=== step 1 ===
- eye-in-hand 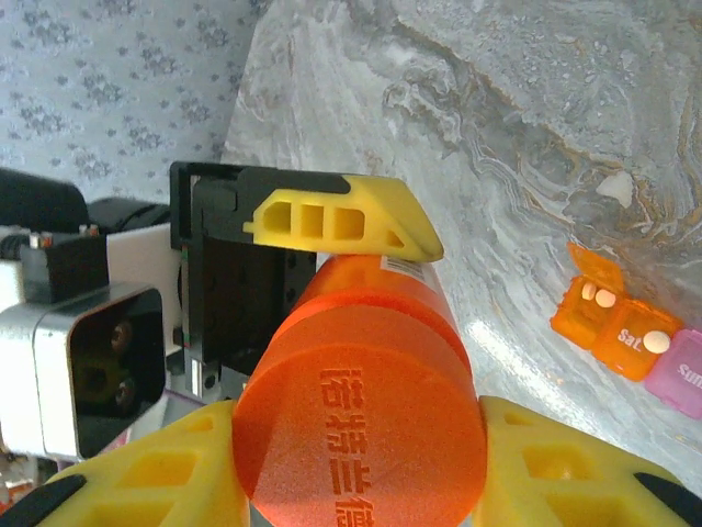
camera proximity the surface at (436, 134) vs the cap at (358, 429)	The cap at (358, 429)
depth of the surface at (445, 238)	0.35 meters
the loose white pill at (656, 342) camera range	0.22 meters
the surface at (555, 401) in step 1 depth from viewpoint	0.28 meters
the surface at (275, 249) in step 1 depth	0.19 meters
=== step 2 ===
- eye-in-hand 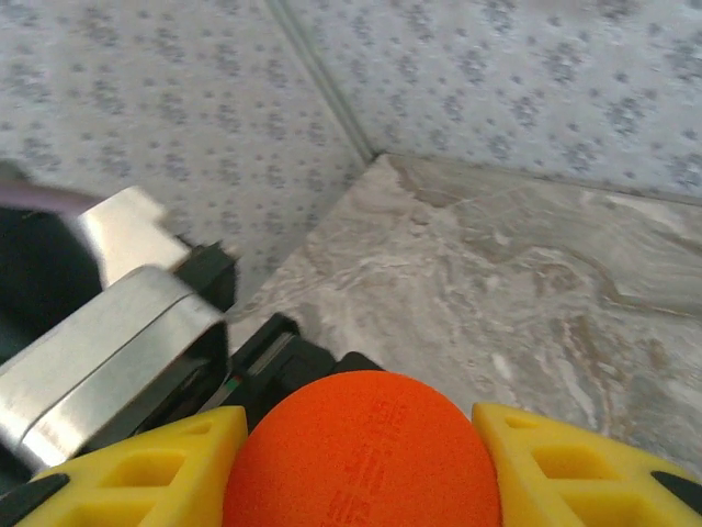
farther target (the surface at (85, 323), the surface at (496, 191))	The surface at (496, 191)
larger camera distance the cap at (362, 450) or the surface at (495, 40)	The surface at (495, 40)
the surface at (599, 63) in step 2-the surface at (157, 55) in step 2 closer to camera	The surface at (599, 63) in step 2
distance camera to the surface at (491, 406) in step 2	0.09 meters
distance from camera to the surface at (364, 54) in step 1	0.42 meters
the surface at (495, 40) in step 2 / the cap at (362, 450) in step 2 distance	0.52 meters
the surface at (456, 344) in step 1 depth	0.09 meters
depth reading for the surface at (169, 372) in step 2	0.08 meters
